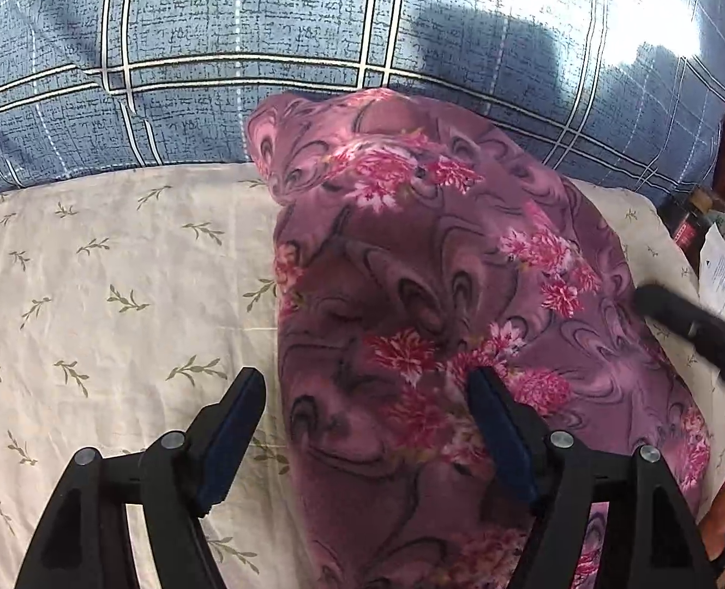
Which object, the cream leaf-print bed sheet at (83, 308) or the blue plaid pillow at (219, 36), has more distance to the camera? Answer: blue plaid pillow
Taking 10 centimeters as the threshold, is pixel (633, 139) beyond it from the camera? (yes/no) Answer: Yes
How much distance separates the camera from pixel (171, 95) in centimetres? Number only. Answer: 16.6
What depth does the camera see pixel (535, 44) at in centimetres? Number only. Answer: 16.9
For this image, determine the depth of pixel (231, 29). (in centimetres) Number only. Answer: 14.4
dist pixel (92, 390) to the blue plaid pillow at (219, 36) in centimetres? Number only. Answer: 20.5
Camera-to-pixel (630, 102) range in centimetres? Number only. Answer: 20.0
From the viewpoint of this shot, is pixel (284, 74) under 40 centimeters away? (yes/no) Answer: Yes
